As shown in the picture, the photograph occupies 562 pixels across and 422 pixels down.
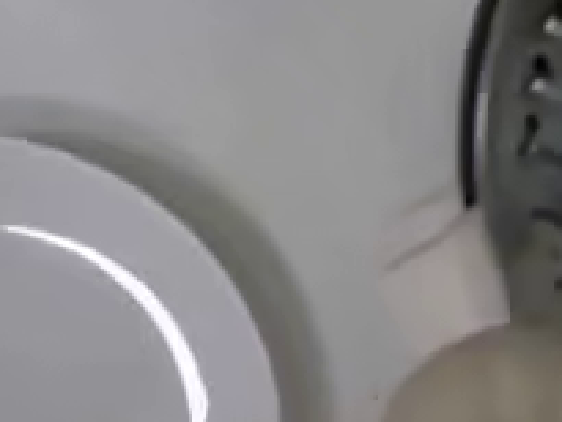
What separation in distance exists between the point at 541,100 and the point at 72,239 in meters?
0.278

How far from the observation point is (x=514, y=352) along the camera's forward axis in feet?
0.721

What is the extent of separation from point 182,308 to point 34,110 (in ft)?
0.425

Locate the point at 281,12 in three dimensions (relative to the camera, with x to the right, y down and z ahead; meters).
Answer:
(0.003, -0.105, 0.499)

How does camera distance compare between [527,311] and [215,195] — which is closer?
[527,311]

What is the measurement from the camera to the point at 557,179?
348 mm

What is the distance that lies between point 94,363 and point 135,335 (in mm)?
29

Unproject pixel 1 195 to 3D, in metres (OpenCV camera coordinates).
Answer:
(-0.142, -0.006, 0.515)

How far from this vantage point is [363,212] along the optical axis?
1.660 feet

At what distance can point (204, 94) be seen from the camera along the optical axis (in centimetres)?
50.9

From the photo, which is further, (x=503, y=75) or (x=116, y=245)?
(x=116, y=245)

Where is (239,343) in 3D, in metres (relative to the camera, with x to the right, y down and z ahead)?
(-0.021, 0.073, 0.505)

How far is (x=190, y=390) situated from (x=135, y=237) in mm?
92

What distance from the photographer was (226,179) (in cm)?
51.3

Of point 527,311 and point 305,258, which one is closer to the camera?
point 527,311

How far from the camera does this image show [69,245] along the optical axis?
1.702 feet

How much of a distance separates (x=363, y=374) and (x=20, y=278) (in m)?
0.194

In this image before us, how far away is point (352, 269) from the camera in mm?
511

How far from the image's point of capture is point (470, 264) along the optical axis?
0.303m

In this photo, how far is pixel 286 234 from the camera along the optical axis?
1.684 feet

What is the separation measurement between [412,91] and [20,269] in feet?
0.768
